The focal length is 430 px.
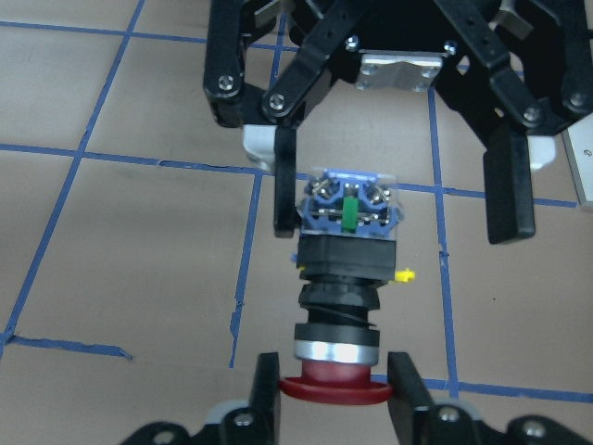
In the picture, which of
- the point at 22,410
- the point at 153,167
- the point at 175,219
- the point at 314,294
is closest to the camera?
the point at 314,294

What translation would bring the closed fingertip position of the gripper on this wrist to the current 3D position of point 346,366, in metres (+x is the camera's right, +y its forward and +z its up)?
(0.002, -0.027, 0.013)

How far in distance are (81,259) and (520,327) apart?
0.513 metres

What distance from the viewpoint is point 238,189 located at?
0.557 metres

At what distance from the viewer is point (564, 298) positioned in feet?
1.673

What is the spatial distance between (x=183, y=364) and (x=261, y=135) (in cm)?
36.5

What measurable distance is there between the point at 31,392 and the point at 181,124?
368mm

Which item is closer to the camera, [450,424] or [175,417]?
[450,424]

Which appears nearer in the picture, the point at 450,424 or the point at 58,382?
the point at 450,424

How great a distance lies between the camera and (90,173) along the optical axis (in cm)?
55.6

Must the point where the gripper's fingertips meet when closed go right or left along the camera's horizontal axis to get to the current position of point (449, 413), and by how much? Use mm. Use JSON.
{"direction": "right", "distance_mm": 27}

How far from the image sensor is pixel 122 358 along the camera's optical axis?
0.453 meters

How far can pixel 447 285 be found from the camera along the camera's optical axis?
0.510m

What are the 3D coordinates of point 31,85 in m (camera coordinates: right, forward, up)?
(-0.387, 0.620, 0.200)

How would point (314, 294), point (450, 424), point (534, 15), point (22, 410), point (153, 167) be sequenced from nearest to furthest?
point (450, 424) < point (314, 294) < point (534, 15) < point (22, 410) < point (153, 167)

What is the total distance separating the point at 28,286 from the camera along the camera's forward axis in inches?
19.06

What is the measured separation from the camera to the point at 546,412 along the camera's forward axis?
44.9 cm

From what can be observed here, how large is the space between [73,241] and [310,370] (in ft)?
1.520

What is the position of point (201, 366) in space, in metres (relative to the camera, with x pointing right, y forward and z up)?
(-0.103, 0.453, -0.150)

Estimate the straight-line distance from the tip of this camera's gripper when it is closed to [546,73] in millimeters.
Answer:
139

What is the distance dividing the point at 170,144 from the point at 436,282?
0.389 m

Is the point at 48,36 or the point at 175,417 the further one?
the point at 48,36

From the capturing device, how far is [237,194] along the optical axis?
554 millimetres

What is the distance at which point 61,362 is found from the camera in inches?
17.61

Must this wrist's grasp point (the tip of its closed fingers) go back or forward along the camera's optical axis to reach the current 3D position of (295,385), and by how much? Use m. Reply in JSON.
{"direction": "back", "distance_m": 0.025}

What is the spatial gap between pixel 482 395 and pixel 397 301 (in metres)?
0.128

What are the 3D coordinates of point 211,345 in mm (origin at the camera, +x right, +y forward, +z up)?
(-94, 463, -131)
